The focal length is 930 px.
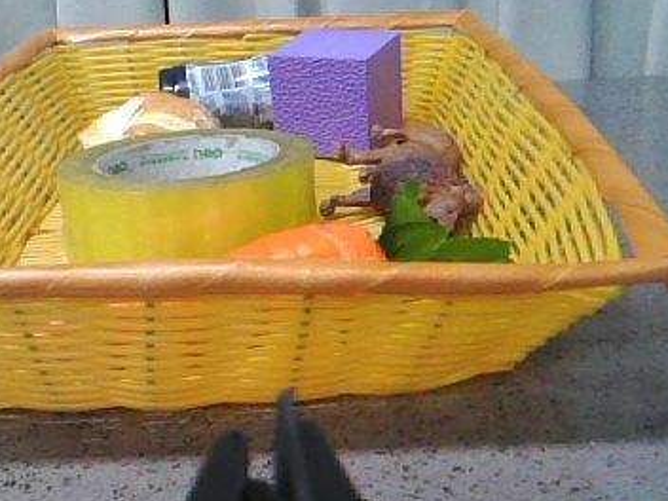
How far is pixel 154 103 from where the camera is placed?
49.4 centimetres

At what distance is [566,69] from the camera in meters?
0.763

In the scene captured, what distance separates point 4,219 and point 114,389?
17.7cm

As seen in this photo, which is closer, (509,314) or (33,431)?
(509,314)

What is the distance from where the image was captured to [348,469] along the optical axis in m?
0.285

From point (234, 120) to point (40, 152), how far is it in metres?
0.118

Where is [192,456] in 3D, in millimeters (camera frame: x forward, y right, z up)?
(293, -45, -65)

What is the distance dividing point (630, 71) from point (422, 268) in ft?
1.880

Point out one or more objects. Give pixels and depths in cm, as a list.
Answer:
- tape [190, 194]: 35.0 cm
- orange carrot [306, 243]: 32.9 cm
- purple block [338, 88]: 51.8 cm

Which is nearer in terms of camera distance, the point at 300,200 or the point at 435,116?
the point at 300,200

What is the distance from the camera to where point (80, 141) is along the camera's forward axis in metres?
0.526

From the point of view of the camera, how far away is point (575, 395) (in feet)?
1.058

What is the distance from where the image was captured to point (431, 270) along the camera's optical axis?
26.2cm

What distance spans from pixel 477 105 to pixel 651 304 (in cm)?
16.7

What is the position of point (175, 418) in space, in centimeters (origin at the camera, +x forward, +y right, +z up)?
(31.4, -5.4, -5.7)

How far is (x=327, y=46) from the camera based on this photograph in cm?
53.2

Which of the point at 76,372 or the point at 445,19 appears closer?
the point at 76,372

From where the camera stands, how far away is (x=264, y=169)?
0.370 metres
